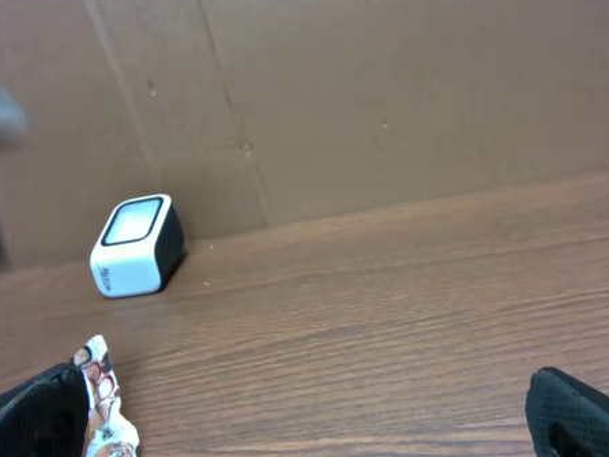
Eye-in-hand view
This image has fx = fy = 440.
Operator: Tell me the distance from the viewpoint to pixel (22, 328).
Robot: 557 mm
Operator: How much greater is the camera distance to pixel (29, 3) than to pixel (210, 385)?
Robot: 179 mm
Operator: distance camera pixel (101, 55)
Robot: 578 mm
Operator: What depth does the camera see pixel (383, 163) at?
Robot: 597 mm
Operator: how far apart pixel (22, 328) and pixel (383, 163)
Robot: 507 mm
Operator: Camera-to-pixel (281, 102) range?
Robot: 578 mm
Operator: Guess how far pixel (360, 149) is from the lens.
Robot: 592 mm
